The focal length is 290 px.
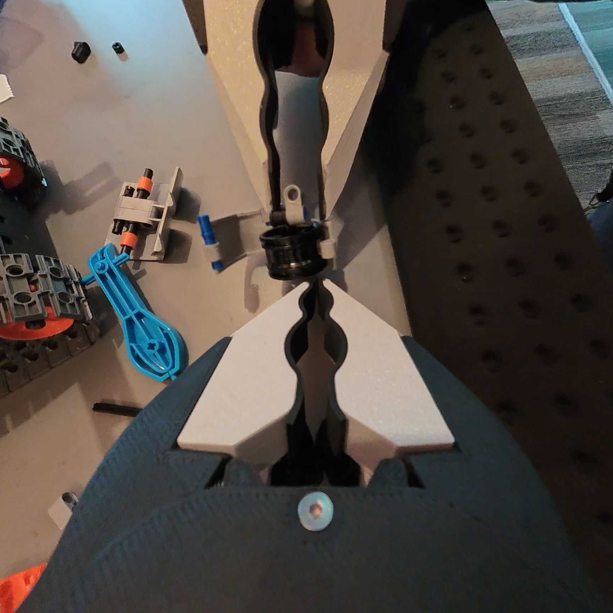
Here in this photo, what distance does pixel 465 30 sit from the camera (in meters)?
0.186

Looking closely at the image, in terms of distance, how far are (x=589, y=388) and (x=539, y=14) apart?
8.739 ft

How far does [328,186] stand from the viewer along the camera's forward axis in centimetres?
12.6

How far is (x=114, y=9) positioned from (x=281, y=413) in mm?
381

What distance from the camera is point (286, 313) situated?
0.350 feet

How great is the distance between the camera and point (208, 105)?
0.219 meters

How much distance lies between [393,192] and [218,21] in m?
0.105

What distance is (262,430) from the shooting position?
0.217ft

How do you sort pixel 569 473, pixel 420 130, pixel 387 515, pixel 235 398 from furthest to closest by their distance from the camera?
pixel 420 130 > pixel 569 473 > pixel 235 398 > pixel 387 515

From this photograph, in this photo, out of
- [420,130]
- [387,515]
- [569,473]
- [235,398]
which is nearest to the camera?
[387,515]

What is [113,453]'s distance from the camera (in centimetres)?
6.3

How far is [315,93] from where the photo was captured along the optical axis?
0.211m

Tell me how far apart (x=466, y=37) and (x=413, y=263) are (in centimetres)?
16.2

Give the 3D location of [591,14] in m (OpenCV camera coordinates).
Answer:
(1.661, -1.694, 1.629)

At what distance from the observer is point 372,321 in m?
0.101

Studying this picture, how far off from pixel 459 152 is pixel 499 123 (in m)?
0.032

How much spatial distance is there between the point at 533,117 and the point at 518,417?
0.168 metres

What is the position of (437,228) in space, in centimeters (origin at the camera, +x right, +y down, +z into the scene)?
(6.8, -4.0, 14.5)

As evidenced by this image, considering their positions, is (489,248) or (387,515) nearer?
(387,515)

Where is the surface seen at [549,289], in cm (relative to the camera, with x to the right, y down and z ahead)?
(11.5, -0.8, 13.1)

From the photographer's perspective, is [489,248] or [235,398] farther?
[489,248]

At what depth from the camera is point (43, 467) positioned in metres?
0.153

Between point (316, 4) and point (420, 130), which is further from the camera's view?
point (420, 130)
